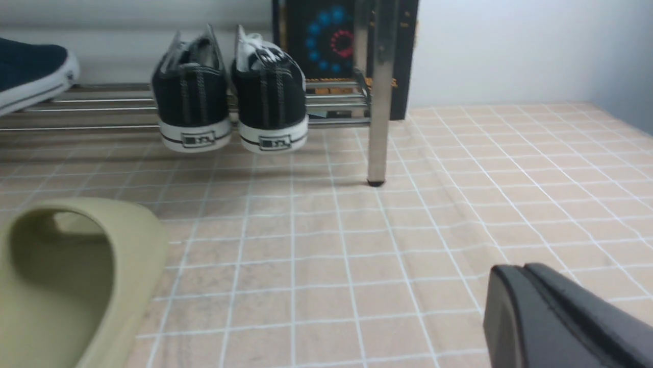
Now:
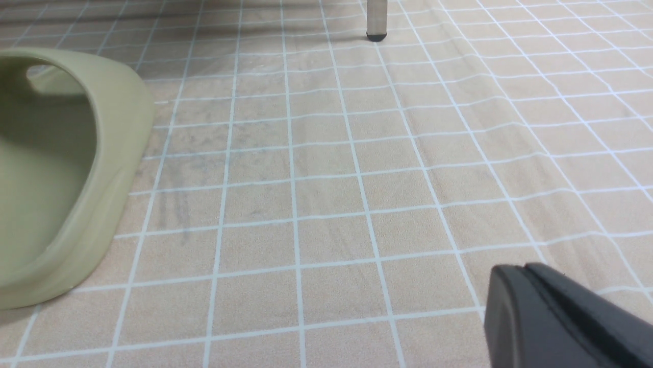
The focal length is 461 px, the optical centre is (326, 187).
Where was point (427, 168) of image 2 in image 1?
[423, 314]
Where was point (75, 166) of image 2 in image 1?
[88, 306]
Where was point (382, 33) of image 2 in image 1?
[381, 180]
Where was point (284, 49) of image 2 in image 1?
[292, 192]
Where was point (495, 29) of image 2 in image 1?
[483, 178]
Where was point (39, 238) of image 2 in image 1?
out of view
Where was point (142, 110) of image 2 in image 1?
[157, 251]
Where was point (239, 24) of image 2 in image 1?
[252, 168]
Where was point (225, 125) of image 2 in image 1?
[233, 266]
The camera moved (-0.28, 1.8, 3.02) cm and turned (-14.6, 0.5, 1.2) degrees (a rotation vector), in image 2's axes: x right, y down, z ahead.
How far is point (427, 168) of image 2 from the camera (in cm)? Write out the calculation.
Match in image 1: (423, 314)
Lens distortion: small
Corrected for the turn = (423, 314) rotated by (14.6, -0.5, -1.2) degrees = (417, 191)
Shift in y = 191 - 168 = 23 px
Pixels from centre = 191 - 187 = 4 px
Depth = (focal length × move down - pixels from centre × move ahead) / shift = (461 × 1.8 - 4 × 3.02) / 23 = (829.8 - 12.08) / 23 = 817.72 / 23 = 35.6 cm
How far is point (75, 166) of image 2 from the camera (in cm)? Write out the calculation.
Match in image 1: (88, 306)
Lens distortion: small
Corrected for the turn = (88, 306) rotated by (14.6, -0.5, -1.2) degrees = (92, 191)
Shift in y = 191 - 166 = 25 px
Pixels from centre = 191 - 187 = 4 px
Depth = (focal length × move down - pixels from centre × move ahead) / shift = (461 × 1.8 - 4 × 3.02) / 25 = (829.8 - 12.08) / 25 = 817.72 / 25 = 32.7 cm
